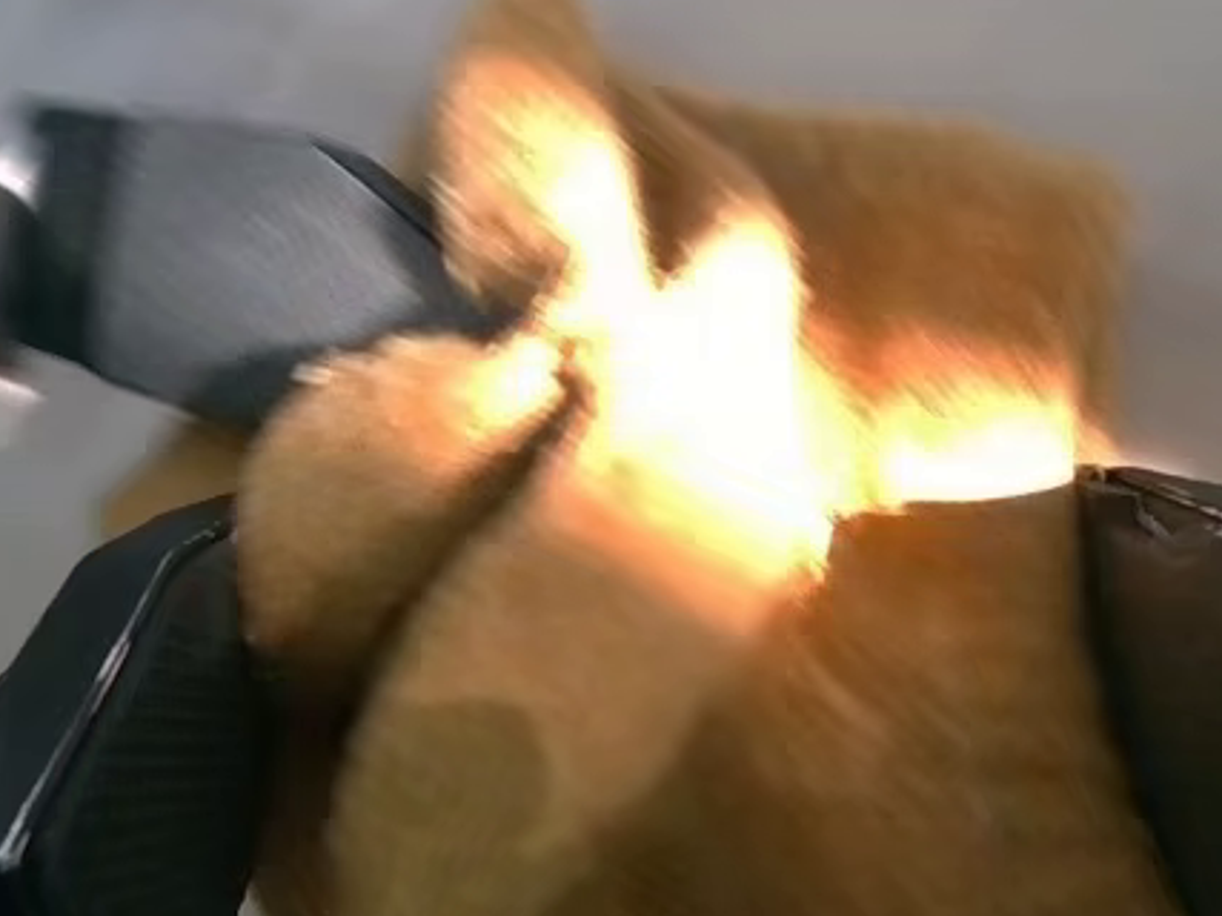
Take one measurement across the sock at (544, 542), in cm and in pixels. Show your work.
Actual size ≈ 6.6 cm
Opposite edges: (238, 561), (1075, 510)
Size in pixels = √((1075 - 238)² + (561 - 510)²) = 839 px
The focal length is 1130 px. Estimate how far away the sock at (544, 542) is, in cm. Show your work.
Depth = focal length · actual size / size in pixels = 1130 · 6.6 / 839 = 8.9 cm
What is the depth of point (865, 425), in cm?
9.5
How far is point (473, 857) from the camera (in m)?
0.074
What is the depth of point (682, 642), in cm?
8.1
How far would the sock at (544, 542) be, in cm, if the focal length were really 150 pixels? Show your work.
Depth = focal length · actual size / size in pixels = 150 · 6.6 / 839 = 1.2 cm
